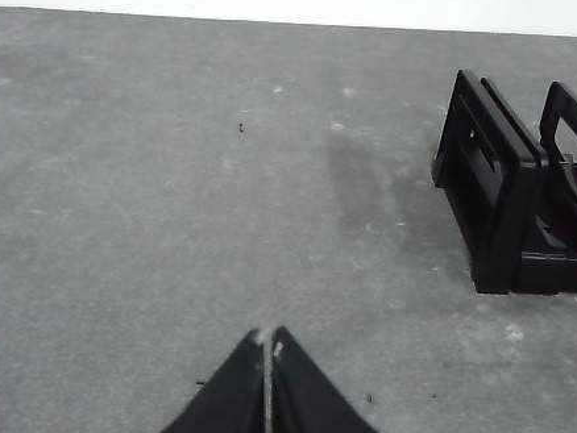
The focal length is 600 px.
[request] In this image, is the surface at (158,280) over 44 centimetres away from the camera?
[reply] No.
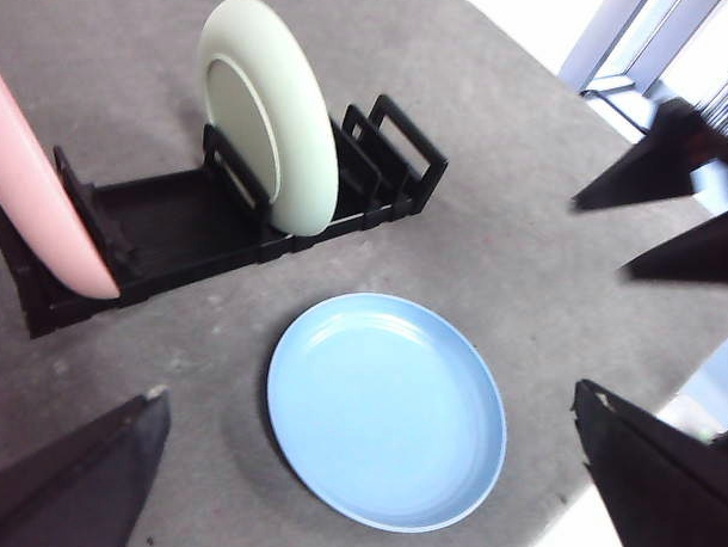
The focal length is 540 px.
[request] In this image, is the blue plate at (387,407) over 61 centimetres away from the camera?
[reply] No.
